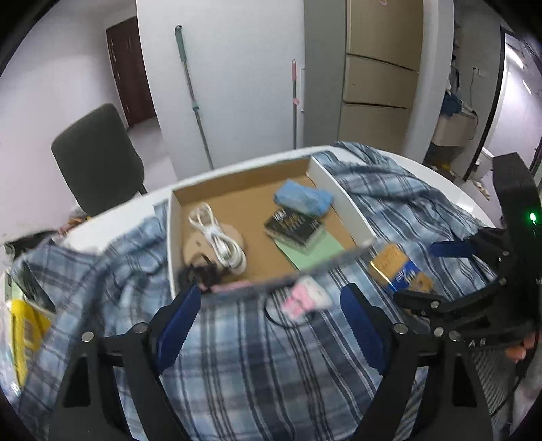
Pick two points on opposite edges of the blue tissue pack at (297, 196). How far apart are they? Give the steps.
True size ~ 8.1 cm
Edges: (277, 190), (329, 207)
Size in pixels = sqrt((329 - 277)**2 + (207 - 190)**2) = 55 px
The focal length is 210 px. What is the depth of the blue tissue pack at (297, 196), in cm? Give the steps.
Depth = focal length * true size / size in pixels = 210 * 8.1 / 55 = 30.9 cm
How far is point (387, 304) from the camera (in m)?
0.215
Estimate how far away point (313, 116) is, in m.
1.173
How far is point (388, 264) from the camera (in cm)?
23.0
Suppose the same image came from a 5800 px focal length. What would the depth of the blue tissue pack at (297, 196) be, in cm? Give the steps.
Depth = focal length * true size / size in pixels = 5800 * 8.1 / 55 = 854.2 cm
